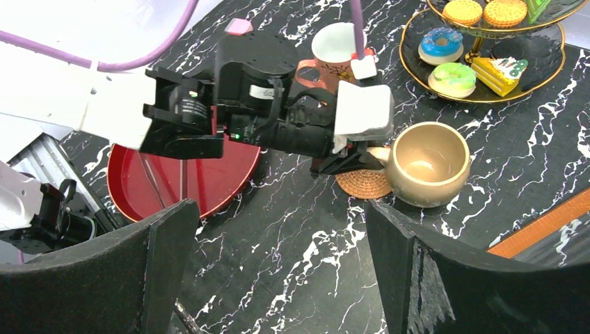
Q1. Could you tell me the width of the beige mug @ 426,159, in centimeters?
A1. 10.0

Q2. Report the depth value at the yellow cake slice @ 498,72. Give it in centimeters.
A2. 45.0

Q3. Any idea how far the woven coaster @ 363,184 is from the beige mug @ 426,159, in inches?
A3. 3.7

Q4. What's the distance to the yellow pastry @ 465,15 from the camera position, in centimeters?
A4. 39.6

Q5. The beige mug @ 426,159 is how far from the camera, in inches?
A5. 16.2

